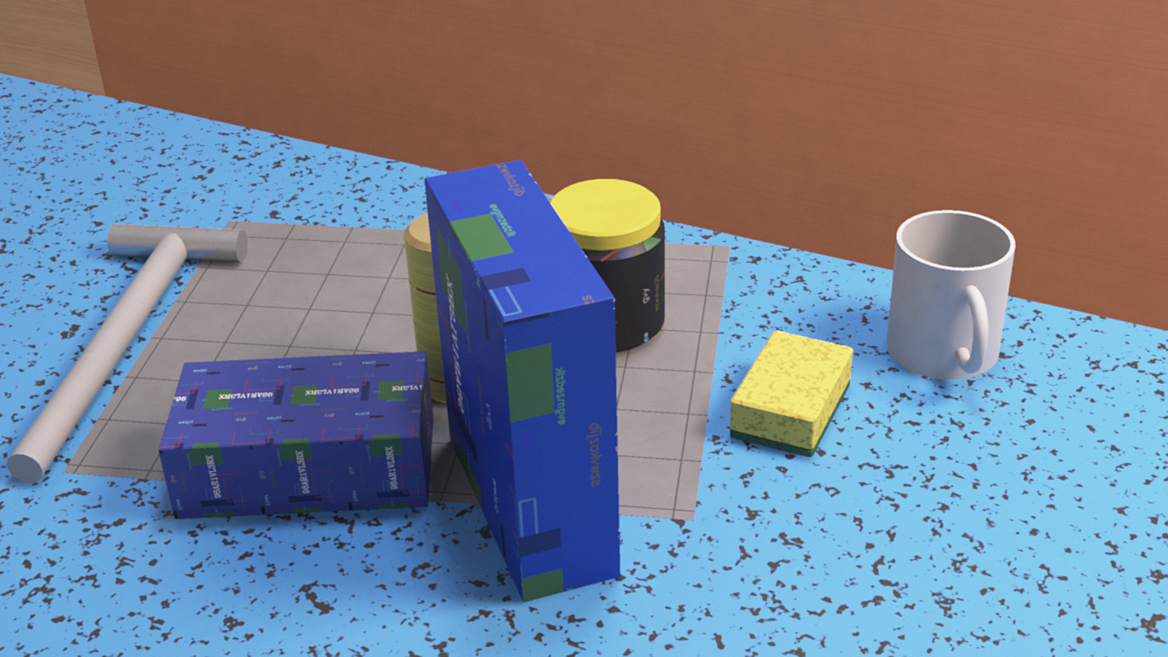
Query: Need depth of the hammer at [119, 328] from the camera.
(1) 115.4cm (2) 58.0cm
Result: (1) 115.4cm
Query: I want the depth gap: how far behind point [487, 392] is the mug at [948, 299]?
(1) 11.1cm (2) 17.1cm (3) 26.4cm
Result: (2) 17.1cm
Query: Depth estimate for the box at [299, 435], please.
(1) 159.6cm (2) 98.2cm (3) 259.5cm (4) 421.9cm
Result: (2) 98.2cm
Query: Give the depth of point [440, 400] relative to the camera.
(1) 109.8cm (2) 158.1cm
Result: (1) 109.8cm
Query: Is point [363, 316] less than 70cm away from where the picture was taken?
(1) No (2) Yes
Result: (1) No
Query: Tell me how far it is between the hammer at [119, 328] and the mug at [948, 299].
(1) 123.2cm (2) 29.7cm (3) 250.8cm (4) 60.5cm
Result: (4) 60.5cm
